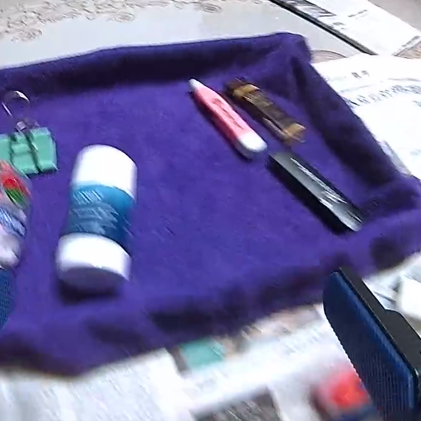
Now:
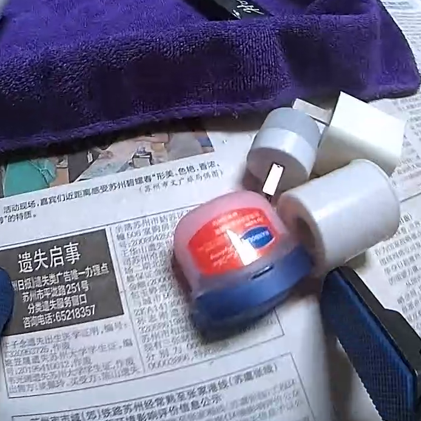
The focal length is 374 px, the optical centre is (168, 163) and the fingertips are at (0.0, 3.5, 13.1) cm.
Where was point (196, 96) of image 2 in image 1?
[315, 288]
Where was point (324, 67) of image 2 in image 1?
[390, 254]
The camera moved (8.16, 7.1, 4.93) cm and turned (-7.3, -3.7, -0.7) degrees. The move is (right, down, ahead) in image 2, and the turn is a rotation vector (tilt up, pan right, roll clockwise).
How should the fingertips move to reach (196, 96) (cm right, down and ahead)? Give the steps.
Match in image 1: (315, 288)
Lens distortion: too large to triangulate
Depth ~ 13.7 cm
Right of the camera = (x - centre x) * depth / focal length = (196 - 168) * 13.7 / 374 = 1.0 cm
Down from the camera = (y - centre y) * depth / focal length = (96 - 163) * 13.7 / 374 = -2.5 cm
Offset = (right, down, depth) - fingertips = (1.0, -2.5, 13.7) - (0.0, 3.5, 13.1) = (1.0, -6.0, 0.6) cm
Is that point where the fingertips would close? no
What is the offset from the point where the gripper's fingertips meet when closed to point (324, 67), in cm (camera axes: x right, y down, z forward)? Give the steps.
Match in image 1: (390, 254)
Lens distortion: too large to triangulate
Depth ~ 14.1 cm
Right of the camera ~ 6.4 cm
Down from the camera ~ -4.0 cm
Offset = (right, down, depth) - fingertips = (6.4, -4.0, 14.1) - (0.0, 3.5, 13.1) = (6.4, -7.5, 1.0) cm
Is that point where the fingertips would close? no
